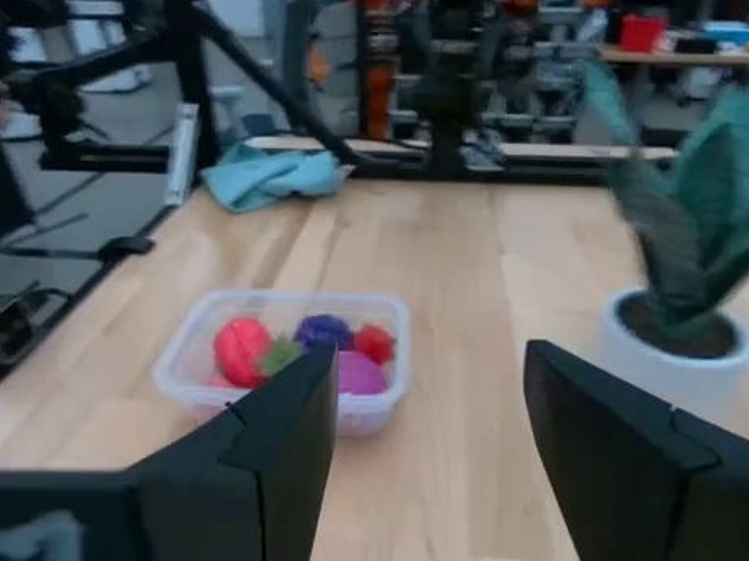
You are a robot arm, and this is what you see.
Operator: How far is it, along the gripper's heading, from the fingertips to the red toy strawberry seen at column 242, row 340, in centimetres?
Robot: Estimated 25.2 cm.
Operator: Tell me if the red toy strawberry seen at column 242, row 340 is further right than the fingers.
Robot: no
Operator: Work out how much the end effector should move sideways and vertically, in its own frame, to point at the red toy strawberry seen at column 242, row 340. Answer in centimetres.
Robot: It's 11.4 cm left and 12.8 cm down in the gripper's frame.
